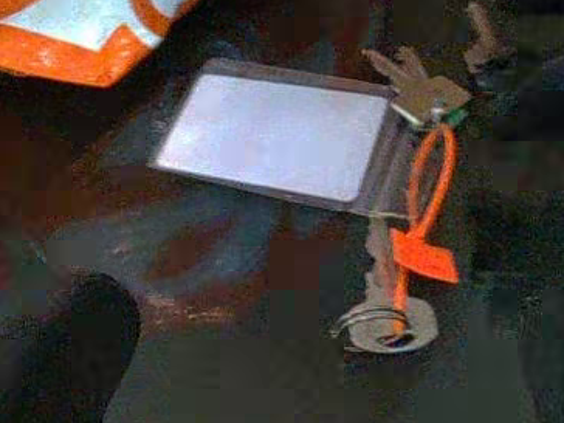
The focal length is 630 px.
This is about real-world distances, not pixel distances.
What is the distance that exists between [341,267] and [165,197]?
7.7cm

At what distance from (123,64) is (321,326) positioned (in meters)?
0.144

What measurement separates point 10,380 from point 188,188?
0.187m

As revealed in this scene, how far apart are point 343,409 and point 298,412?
14 millimetres

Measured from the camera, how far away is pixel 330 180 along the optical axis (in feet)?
0.781

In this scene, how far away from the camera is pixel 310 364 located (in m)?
0.206

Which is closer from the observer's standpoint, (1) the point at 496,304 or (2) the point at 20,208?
(1) the point at 496,304

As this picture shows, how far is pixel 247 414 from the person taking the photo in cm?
20.1

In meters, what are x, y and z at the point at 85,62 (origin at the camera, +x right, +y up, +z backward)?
(-0.081, 0.061, -0.267)

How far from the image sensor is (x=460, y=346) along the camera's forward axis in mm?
201

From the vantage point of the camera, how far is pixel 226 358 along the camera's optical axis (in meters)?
0.212

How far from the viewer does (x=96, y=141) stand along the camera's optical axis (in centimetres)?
27.2

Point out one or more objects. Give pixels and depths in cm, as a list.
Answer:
- keys (409, 219): 22.1 cm

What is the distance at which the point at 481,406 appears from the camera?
19.1 centimetres

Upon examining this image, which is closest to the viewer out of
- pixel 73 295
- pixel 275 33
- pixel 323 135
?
pixel 73 295

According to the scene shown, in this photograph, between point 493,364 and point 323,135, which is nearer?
point 493,364

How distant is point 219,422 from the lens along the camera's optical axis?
0.660 ft

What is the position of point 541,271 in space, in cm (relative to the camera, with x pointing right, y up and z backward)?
(8.6, -2.0, -20.9)
